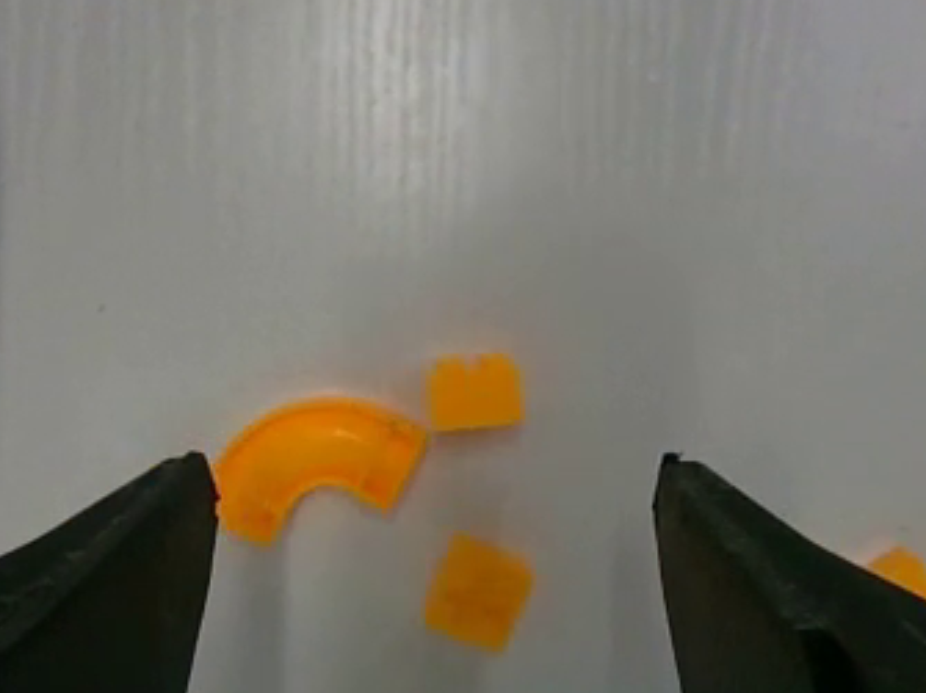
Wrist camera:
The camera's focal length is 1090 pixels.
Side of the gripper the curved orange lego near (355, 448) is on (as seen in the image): left
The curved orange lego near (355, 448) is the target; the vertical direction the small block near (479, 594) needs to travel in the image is up.
